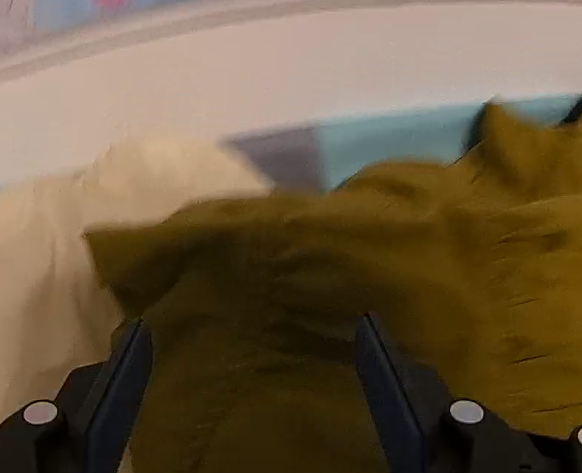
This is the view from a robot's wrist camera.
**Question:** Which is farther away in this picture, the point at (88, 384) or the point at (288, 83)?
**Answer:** The point at (288, 83).

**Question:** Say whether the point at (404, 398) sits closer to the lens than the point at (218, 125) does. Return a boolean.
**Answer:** True

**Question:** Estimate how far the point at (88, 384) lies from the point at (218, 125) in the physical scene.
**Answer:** Roughly 0.278 m.

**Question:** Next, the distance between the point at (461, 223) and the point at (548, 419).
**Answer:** Roughly 0.094 m.

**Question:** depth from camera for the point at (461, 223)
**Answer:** Roughly 0.189 m.

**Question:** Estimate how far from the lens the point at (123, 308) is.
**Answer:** Roughly 0.164 m.

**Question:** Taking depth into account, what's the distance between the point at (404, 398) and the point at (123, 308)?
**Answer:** Roughly 0.117 m.

